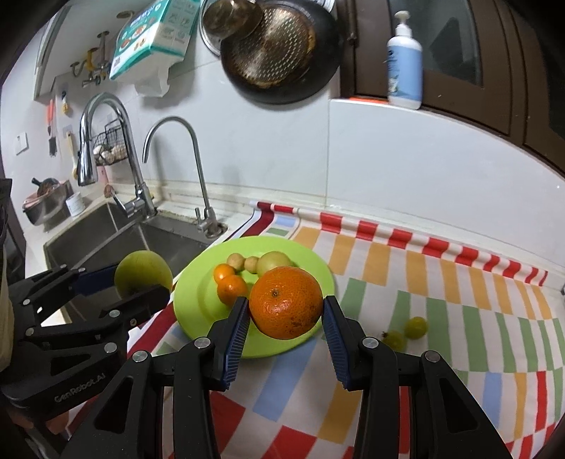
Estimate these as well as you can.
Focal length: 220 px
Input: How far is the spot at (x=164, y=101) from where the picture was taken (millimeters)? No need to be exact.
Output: Approx. 421 millimeters
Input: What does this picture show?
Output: It shows a black gripper holding an orange fruit over a kitchen table, with a plate of fruit and a sink behind it.
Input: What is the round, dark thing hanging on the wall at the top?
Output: It is a frying pan.
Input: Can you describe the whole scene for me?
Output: A black gripper is holding a round orange fruit in a kitchen, above a table with a colourful striped cloth. Behind it are a green plate with more fruit and a metal sink with curved taps. Pans hang on the white wall, near a dark cabinet.
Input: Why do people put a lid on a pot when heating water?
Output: To keep the heat in.
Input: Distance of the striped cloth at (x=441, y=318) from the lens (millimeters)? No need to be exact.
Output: Approx. 237 millimeters
